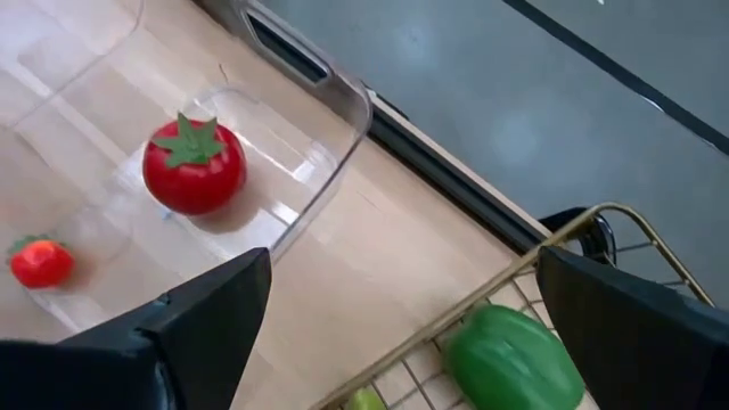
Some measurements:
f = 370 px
### Suppose the gripper grabbed at its current spot and missed the green pepper at 509,366; from the camera's view, was the miss to the right or left of the green pepper at 509,366?
left

### Nudging the red tomato-like fruit at 194,163 sideways with fingers on its right side in the camera's view: away from the gripper or toward the gripper?
away from the gripper

### Counting objects from the left edge of the photo, would the red tomato-like fruit at 194,163 be counted before the green pepper at 509,366?
yes

